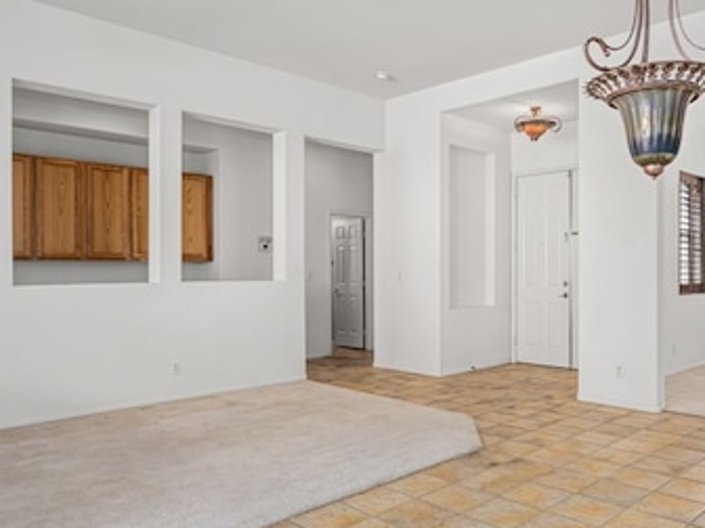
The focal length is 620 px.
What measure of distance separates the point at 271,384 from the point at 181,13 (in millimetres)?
3389

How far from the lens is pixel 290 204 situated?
6360 millimetres

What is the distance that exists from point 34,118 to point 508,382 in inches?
213

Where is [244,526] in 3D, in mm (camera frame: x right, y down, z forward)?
(-484, 1210, 2867)

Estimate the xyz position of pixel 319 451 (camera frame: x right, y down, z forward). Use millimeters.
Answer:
(-184, 1144, 3777)

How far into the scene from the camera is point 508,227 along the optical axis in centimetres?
771

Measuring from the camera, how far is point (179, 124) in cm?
561

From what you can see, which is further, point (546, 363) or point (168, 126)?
point (546, 363)

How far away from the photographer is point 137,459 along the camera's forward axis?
3.76m

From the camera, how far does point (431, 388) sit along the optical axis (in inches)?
240

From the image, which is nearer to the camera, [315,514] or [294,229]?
[315,514]

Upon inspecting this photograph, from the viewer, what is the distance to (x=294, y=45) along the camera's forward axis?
5.54 metres

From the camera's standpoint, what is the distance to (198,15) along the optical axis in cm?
498

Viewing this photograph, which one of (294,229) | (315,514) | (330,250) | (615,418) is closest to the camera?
(315,514)

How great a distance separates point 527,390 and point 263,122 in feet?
12.1

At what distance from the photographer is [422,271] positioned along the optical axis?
273 inches

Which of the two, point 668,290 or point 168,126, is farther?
point 668,290

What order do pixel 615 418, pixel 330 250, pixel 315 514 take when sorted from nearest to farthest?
pixel 315 514, pixel 615 418, pixel 330 250

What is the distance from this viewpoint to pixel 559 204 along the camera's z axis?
24.7ft

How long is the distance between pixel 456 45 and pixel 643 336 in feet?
9.75

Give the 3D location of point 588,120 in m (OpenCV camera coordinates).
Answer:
(2.09, -1.26, 5.35)

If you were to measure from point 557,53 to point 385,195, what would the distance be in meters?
2.56

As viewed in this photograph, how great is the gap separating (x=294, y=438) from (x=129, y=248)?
4.14 m
